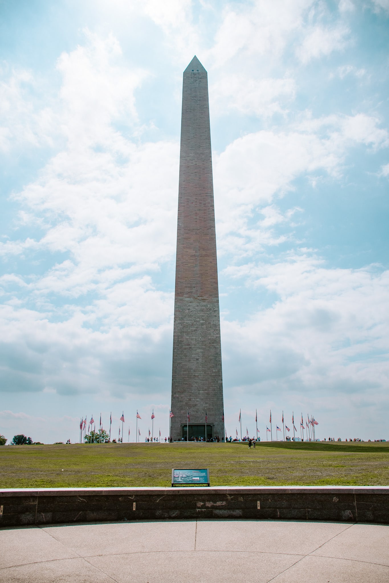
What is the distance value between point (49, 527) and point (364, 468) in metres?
13.1

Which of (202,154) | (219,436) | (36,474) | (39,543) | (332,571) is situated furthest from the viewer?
(202,154)

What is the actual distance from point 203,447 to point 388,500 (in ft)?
85.2

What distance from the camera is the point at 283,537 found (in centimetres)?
657

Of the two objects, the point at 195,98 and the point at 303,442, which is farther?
the point at 195,98

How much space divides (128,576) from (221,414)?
45694 millimetres

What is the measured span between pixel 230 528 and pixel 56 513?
117 inches

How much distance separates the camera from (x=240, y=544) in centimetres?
622

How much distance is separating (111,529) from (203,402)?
141ft

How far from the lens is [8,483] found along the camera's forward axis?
1309 centimetres

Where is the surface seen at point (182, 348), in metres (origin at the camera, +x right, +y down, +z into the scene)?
(-1.35, 6.56, 51.16)

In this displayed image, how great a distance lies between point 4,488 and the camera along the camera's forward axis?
11.2 meters

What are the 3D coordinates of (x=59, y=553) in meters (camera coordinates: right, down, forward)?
(-1.79, 3.47, 5.87)

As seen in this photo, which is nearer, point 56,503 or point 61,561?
point 61,561

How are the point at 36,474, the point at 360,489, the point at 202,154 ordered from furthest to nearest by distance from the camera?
the point at 202,154, the point at 36,474, the point at 360,489

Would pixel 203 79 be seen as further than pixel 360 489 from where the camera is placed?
Yes

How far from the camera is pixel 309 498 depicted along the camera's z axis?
7797 mm

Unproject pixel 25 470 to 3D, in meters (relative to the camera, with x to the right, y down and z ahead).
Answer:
(-6.69, 7.07, 17.50)

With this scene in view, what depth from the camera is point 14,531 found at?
707 cm

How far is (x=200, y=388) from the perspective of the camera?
49781mm

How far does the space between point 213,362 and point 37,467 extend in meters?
33.0

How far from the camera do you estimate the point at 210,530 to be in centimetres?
706

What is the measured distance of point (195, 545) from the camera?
20.4ft
